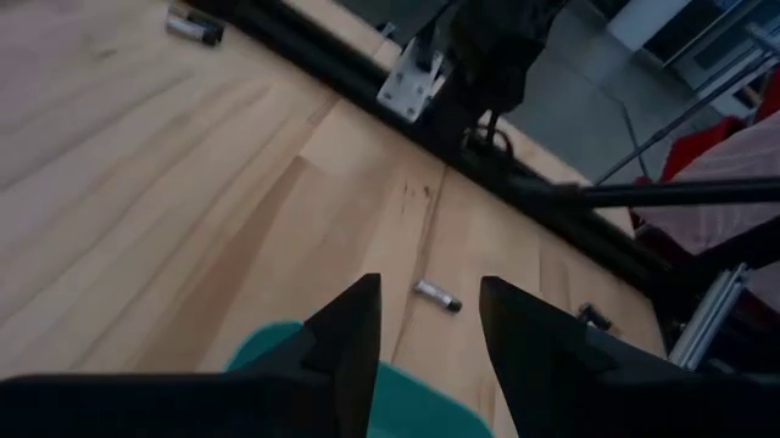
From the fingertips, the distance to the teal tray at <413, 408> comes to 6.0 inches.
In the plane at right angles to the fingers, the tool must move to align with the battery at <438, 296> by 1.1 inches to the right and 4.5 inches down.
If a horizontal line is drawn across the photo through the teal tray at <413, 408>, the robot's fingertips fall above it.
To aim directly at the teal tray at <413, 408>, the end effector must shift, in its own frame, down.
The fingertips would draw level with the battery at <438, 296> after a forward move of 7.5 inches.
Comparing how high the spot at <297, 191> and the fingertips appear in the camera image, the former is higher.
